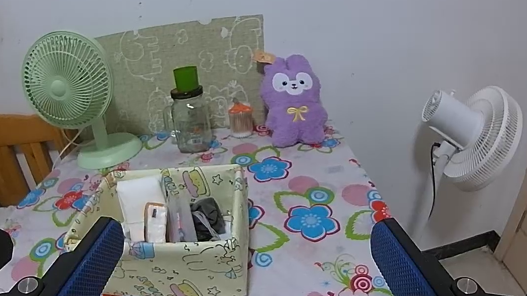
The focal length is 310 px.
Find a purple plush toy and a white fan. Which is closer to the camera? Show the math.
Purple plush toy: pixel (291, 87), depth ~ 65.7 cm
White fan: pixel (480, 131), depth ~ 58.1 cm
Compare the depths: 58.1 < 65.7
Answer: white fan
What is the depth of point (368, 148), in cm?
82.5
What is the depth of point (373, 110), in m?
0.781
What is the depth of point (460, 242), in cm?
103.1
